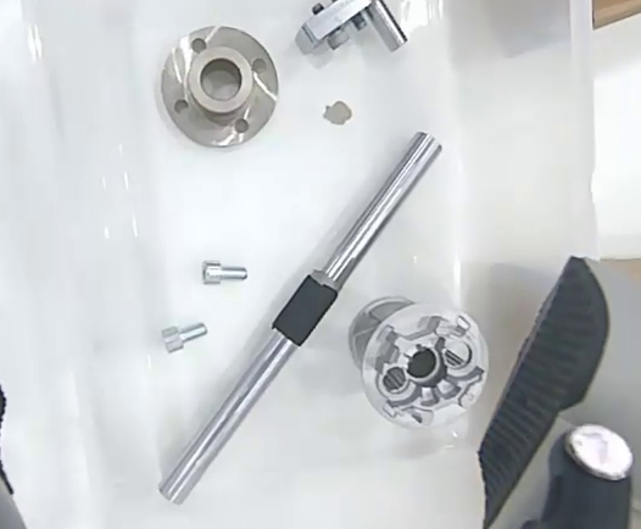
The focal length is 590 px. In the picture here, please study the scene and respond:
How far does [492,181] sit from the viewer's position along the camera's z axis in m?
0.295

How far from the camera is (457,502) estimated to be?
0.341 meters

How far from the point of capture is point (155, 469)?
30.4 centimetres

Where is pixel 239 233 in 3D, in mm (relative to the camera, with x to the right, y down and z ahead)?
(-45, -13, 299)

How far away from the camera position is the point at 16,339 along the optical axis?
0.924 ft

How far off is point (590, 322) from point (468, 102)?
226 millimetres

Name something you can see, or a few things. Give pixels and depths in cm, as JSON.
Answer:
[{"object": "long steel shaft", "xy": [361, 233], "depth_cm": 30.8}, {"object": "small bracket", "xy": [352, 21], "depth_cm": 29.1}, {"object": "round flange", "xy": [221, 83], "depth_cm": 27.8}, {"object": "toothed hub", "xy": [417, 363], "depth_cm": 27.1}]

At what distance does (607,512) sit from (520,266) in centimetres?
21.7

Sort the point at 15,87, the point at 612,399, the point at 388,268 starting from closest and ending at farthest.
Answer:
the point at 612,399 < the point at 15,87 < the point at 388,268

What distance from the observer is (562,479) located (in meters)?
0.077

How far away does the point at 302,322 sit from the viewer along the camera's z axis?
0.300 metres

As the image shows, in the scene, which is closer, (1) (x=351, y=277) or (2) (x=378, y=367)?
(2) (x=378, y=367)

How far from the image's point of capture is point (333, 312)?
0.315 metres

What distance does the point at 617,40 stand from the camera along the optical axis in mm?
326

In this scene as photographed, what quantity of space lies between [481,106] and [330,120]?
0.075 meters

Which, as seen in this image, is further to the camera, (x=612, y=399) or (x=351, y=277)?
(x=351, y=277)

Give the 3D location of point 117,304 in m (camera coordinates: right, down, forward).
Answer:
(-0.105, 0.023, 0.290)
